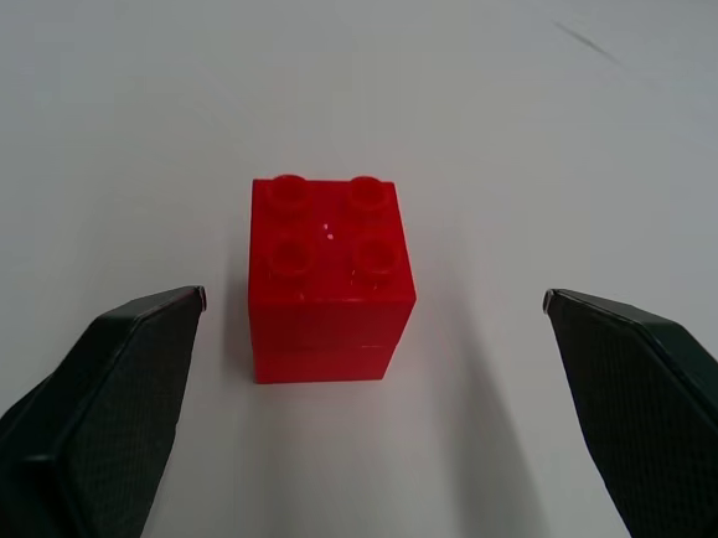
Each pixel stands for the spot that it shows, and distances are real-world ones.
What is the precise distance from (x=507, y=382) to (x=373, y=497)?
44mm

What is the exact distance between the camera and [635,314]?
0.258 ft

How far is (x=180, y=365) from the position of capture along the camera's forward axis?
85 mm

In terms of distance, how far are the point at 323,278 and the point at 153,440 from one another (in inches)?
1.58

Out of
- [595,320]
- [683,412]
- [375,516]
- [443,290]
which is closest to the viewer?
[683,412]

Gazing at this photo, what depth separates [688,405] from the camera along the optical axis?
0.202 feet

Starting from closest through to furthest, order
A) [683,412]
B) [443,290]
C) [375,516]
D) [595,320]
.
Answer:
[683,412]
[595,320]
[375,516]
[443,290]

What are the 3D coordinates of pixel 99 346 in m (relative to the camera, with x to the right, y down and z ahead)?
(-0.035, 0.010, 0.064)

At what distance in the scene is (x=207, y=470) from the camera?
0.336 feet

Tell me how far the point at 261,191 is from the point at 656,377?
0.078 meters

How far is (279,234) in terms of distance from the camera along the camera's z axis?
0.098m

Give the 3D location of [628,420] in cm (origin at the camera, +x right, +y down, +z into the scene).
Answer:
(4.0, 2.3, 7.3)

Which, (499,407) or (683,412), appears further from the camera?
(499,407)

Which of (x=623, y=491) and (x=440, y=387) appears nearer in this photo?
(x=623, y=491)

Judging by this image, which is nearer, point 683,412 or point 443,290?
point 683,412

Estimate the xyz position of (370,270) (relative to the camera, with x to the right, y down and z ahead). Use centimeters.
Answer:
(0.2, 0.0, 9.3)

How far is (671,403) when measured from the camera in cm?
6.4

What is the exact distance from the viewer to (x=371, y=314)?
0.315ft

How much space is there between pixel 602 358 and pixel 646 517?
2.3 cm

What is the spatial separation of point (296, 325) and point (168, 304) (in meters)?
0.026

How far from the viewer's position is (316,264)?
0.095 m

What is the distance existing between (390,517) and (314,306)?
49 mm

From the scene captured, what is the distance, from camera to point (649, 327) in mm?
72
